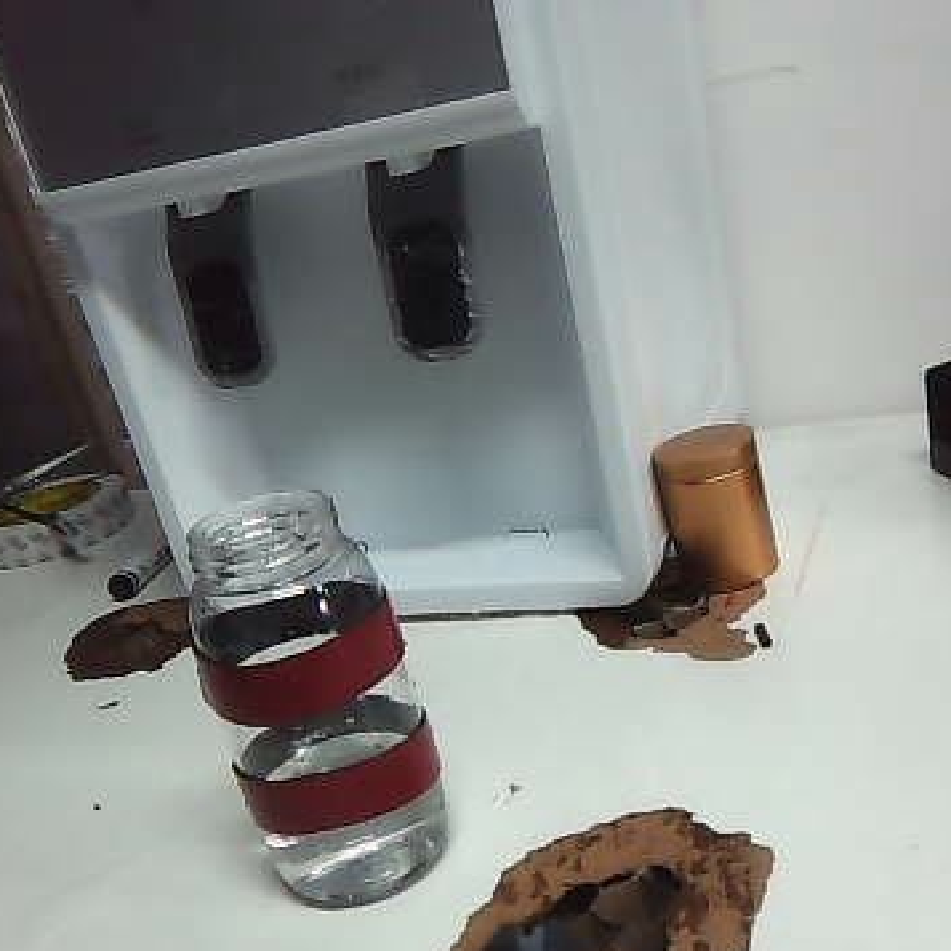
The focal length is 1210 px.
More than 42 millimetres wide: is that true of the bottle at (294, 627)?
yes
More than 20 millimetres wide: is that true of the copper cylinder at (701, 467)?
yes
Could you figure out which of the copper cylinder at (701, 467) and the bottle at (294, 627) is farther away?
The copper cylinder is the farther one.
